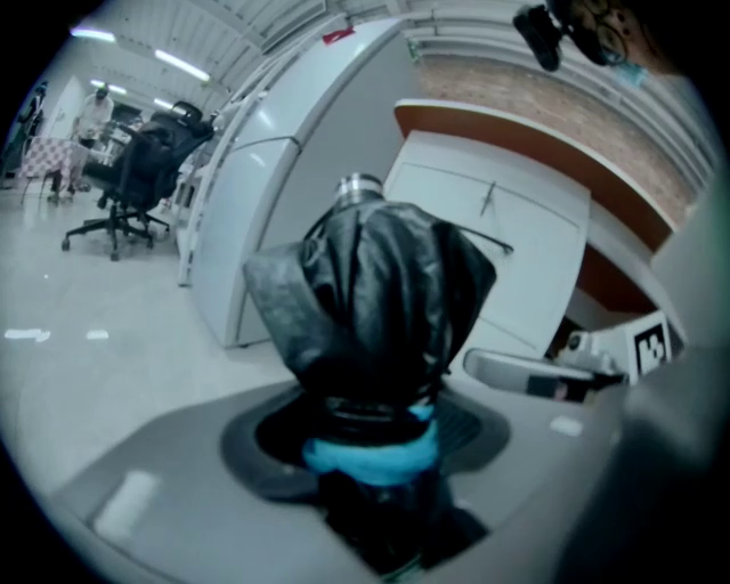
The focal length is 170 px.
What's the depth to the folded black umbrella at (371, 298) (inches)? Estimated at 3in.
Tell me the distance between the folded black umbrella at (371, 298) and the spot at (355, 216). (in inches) 2in or so.
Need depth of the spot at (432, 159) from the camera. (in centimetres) Somewhere near 23cm.
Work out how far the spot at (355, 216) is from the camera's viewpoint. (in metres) Its depth is about 0.09m.
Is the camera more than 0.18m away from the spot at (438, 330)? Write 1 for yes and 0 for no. 0
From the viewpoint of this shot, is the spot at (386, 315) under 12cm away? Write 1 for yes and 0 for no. 1
